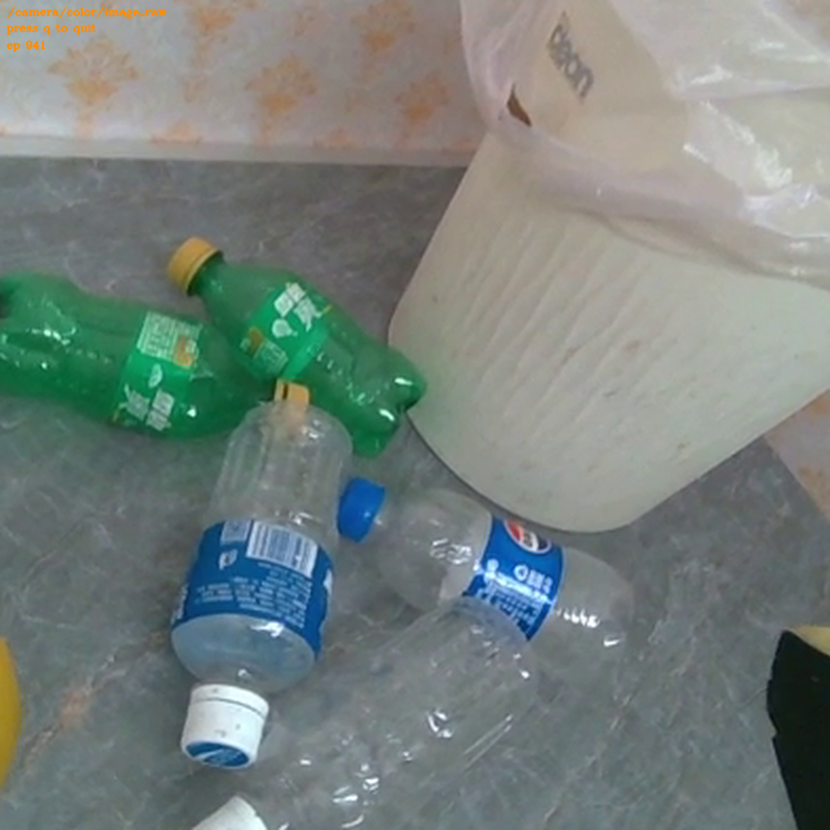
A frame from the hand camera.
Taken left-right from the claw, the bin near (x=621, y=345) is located 11.0 centimetres to the right.
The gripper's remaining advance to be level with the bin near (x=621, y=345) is 29.1 centimetres.
